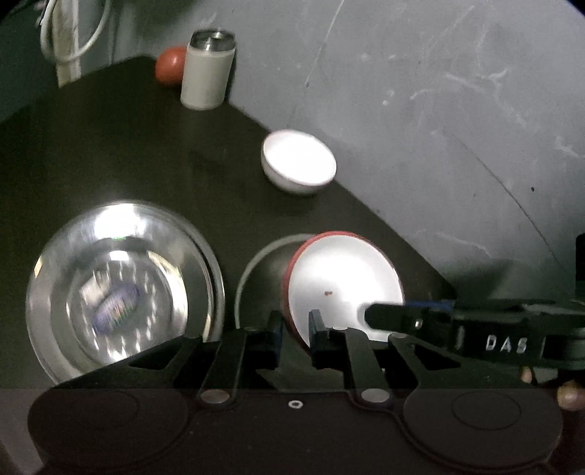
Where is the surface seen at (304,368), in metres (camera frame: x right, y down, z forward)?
(0.007, 0.097, 0.211)

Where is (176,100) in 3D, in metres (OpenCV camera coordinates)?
(-0.175, -0.218, 0.330)

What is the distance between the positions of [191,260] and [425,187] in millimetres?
254

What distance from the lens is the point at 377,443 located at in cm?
4.2

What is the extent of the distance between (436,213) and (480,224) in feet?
0.182

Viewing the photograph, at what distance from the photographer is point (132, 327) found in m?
0.176

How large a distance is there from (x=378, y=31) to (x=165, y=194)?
27.2 centimetres

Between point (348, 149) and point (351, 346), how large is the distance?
0.907ft

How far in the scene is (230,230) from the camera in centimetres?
25.6

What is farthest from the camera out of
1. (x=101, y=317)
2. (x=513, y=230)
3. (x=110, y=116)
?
(x=110, y=116)

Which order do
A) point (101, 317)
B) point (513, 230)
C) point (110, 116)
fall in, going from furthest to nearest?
point (110, 116) > point (513, 230) > point (101, 317)

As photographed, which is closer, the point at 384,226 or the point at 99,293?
the point at 99,293

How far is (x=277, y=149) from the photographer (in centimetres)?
29.7

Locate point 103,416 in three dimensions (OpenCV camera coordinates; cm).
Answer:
(-4.4, 3.8, 4.2)

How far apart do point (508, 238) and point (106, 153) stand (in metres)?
0.475

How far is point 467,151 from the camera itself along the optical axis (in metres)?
0.225

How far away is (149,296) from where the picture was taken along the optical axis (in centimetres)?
19.2

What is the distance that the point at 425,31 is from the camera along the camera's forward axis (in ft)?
0.564

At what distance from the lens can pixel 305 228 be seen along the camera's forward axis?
0.287m

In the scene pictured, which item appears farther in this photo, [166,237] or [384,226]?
[384,226]

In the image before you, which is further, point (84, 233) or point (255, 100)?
point (255, 100)

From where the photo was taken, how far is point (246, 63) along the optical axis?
12.04 inches

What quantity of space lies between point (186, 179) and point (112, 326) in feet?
0.551
